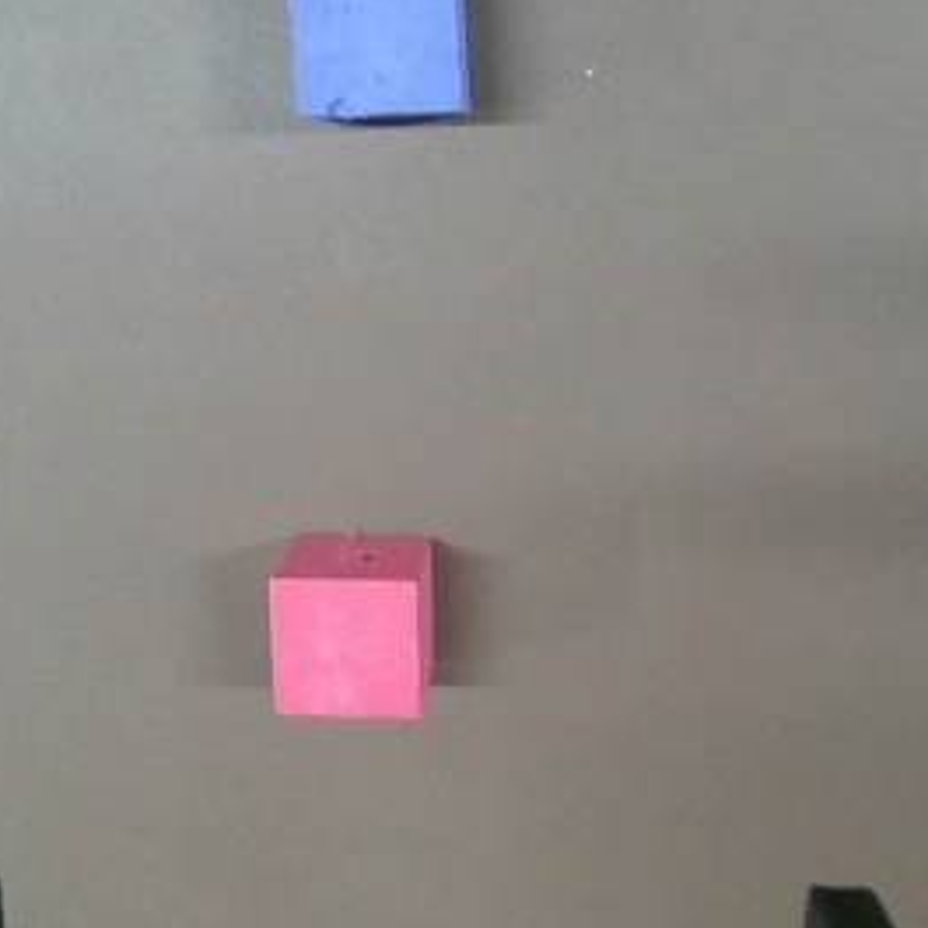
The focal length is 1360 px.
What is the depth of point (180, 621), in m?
0.607
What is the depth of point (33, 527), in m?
0.600
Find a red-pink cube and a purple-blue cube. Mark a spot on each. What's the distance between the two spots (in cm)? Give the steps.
Red-pink cube: at (355, 632), depth ~ 54.2 cm
Purple-blue cube: at (383, 36), depth ~ 48.8 cm
Difference in the image plane ~ 22.2 cm
Depth difference = 54.2 - 48.8 = 5.4 cm
Total distance = sqrt(difference in the image plane**2 + depth difference**2) = sqrt(22.2**2 + 5.4**2) = 22.8 cm
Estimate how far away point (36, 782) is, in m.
0.629
